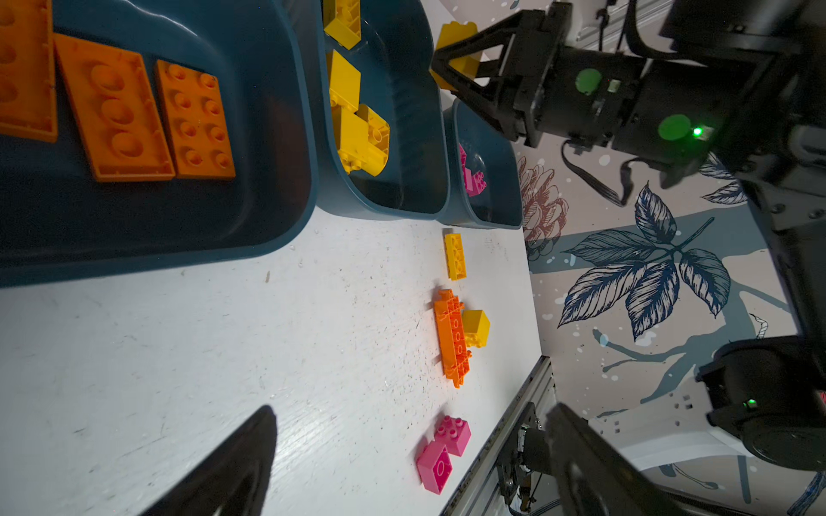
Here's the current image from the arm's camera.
the small square pink brick located at 451,434 aperture needed (centimetres) = 3.9
camera depth of the small square pink brick located at 451,434 (centimetres) = 34.2
